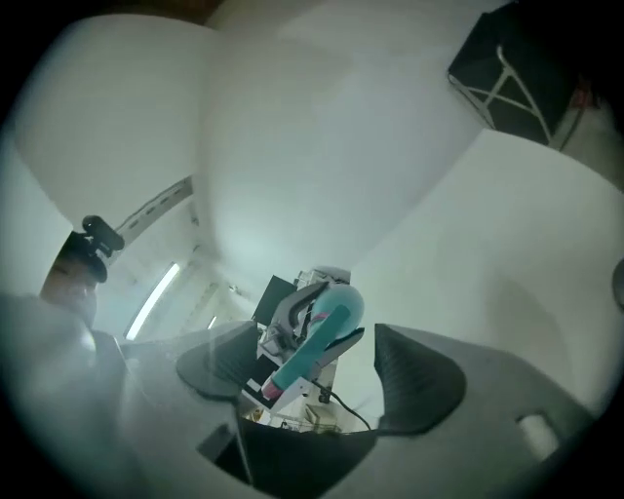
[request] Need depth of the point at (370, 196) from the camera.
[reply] 116.3 centimeters.
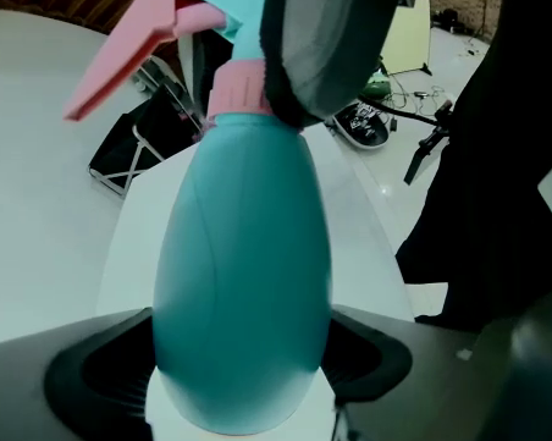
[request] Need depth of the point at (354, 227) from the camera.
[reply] 26.4 centimeters.
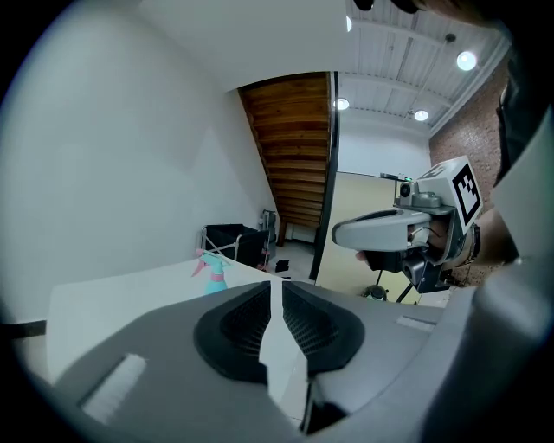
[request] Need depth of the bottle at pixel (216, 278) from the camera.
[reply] 26.5 centimeters.
